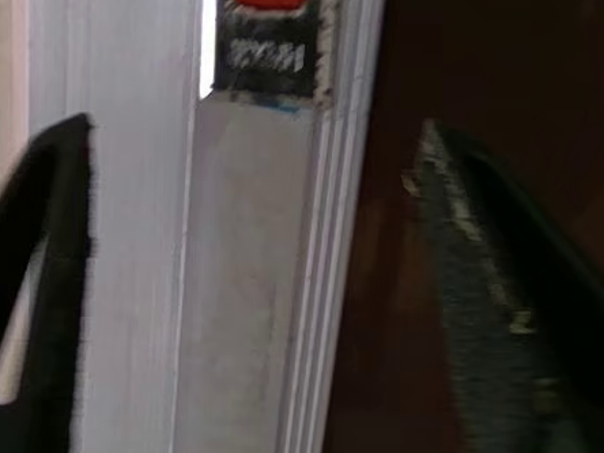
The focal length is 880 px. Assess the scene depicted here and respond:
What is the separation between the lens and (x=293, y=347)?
0.601 ft

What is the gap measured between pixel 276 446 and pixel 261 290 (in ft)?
0.122

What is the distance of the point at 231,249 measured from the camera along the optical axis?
17.8 cm

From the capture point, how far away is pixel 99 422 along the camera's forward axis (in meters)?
0.206

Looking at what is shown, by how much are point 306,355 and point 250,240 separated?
27 mm

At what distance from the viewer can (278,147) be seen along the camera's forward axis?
0.550ft

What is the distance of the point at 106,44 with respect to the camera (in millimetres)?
171

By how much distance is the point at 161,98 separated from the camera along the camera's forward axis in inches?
6.79

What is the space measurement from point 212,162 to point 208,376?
4.8cm

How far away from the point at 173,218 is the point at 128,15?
4.2 centimetres

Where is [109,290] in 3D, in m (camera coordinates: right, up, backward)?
(-0.042, -0.014, -0.191)

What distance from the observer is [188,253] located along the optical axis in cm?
18.2

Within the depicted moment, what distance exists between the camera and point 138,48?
0.170 metres

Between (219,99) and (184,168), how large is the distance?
0.016m

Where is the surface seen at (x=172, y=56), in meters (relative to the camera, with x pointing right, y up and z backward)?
(-0.025, 0.033, -0.170)

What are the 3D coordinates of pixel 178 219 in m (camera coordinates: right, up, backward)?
(-0.025, 0.001, -0.180)

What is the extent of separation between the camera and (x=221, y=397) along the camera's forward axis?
0.633ft
